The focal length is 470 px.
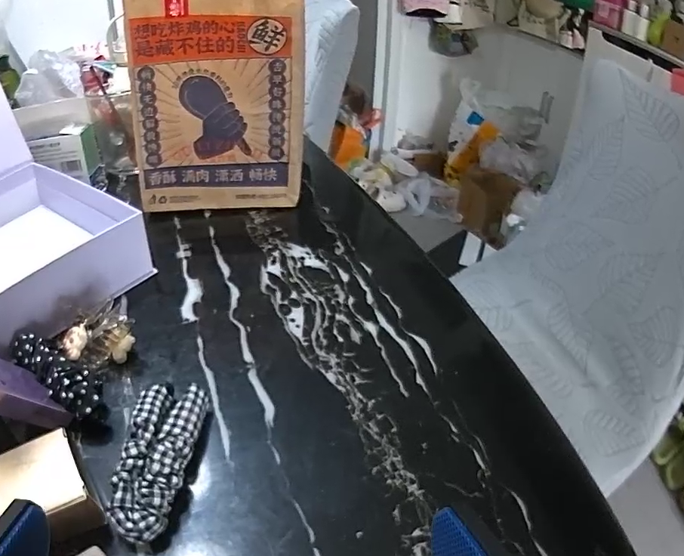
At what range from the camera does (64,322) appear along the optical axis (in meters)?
0.298

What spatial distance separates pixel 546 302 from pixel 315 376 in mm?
617

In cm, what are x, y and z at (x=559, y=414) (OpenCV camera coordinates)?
(35.1, 19.2, 65.3)

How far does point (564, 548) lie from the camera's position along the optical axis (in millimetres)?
212

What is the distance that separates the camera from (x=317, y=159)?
574 millimetres

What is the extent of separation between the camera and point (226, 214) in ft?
1.462

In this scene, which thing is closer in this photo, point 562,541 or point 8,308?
point 562,541

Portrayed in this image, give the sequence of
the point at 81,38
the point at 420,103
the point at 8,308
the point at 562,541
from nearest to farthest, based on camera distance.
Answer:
the point at 562,541
the point at 8,308
the point at 81,38
the point at 420,103

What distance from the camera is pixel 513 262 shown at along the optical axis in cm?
84.9

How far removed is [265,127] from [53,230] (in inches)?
9.18

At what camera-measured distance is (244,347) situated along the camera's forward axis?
0.306 m

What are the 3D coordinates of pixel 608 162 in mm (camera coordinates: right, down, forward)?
(472, -218, 706)

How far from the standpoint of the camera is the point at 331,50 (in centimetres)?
63.9

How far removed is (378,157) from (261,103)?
6.154 ft

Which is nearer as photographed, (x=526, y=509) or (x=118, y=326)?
(x=526, y=509)

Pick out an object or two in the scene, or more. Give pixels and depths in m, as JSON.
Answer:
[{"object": "gold box", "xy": [39, 482], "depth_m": 0.168}, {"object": "dotted scrunchie", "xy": [58, 376], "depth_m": 0.229}, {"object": "checked scrunchie", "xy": [160, 455], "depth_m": 0.202}, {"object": "pale chair", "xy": [628, 274], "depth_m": 0.669}, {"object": "brown paper bag", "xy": [217, 93], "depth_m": 0.384}]

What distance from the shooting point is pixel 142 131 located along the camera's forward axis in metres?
0.385

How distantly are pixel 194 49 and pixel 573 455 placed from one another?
1.386ft
